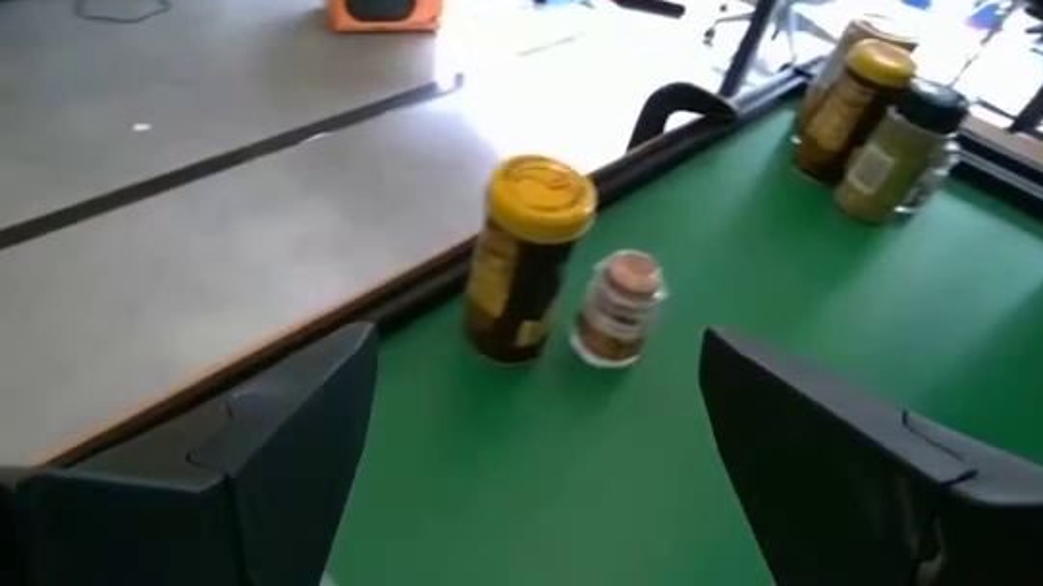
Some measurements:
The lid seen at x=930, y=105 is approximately 4 centimeters in width.
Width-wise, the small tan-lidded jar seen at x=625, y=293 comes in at 4 centimeters.
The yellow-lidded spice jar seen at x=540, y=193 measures 4 centimeters across.
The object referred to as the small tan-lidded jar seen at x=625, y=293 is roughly 7 centimeters long.
